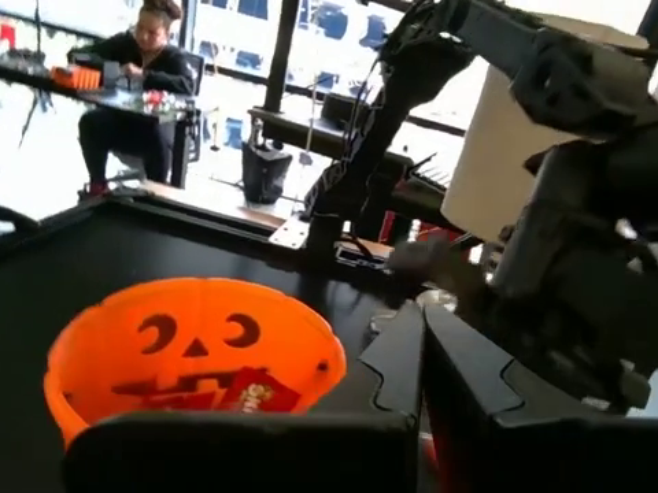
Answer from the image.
From the viewpoint of this photo, point (459, 295) is 22 centimetres away.
In this photo, of point (246, 43) and point (17, 355), the more distant one is point (246, 43).
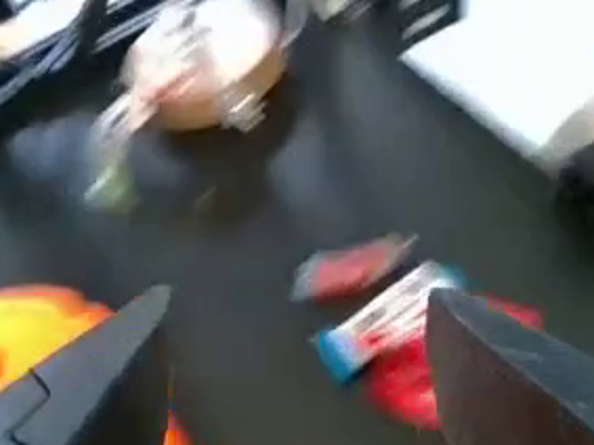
From the viewpoint of this photo, point (343, 11) is 64 centimetres away.
In this photo, of point (22, 364) and point (3, 248), the more distant one is point (3, 248).
